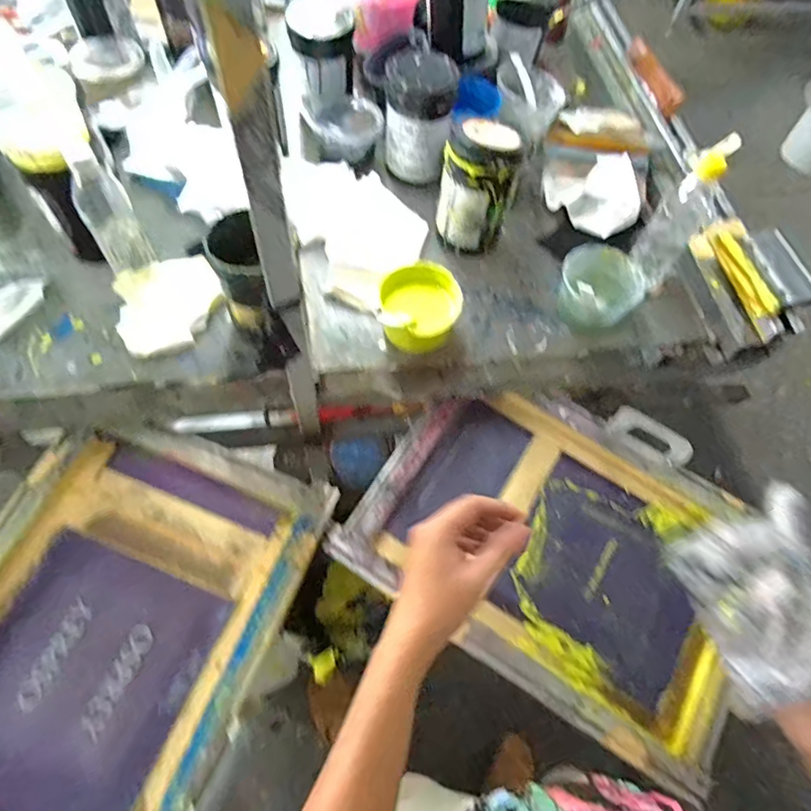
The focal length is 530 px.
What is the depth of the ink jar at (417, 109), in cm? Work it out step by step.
Endpoints: (424, 49), (416, 186)
Real size: about 22.7 cm
Size in the image = sqrt((424 - 416)^2 + (186 - 49)^2) = 137 px
Depth = focal length * real size / size in the image = 530 * 22.7 / 137 = 87.8 cm
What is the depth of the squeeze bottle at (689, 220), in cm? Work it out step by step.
Endpoints: (737, 133), (641, 273)
Real size: about 24.5 cm
Size in the image = sqrt((737 - 641)^2 + (273 - 133)^2) = 170 px
Depth = focal length * real size / size in the image = 530 * 24.5 / 170 = 76.4 cm
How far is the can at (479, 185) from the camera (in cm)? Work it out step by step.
Endpoints: (490, 119), (462, 253)
Real size: about 20.7 cm
Size in the image = sqrt((490 - 462)^2 + (253 - 119)^2) = 137 px
Depth = focal length * real size / size in the image = 530 * 20.7 / 137 = 80.1 cm
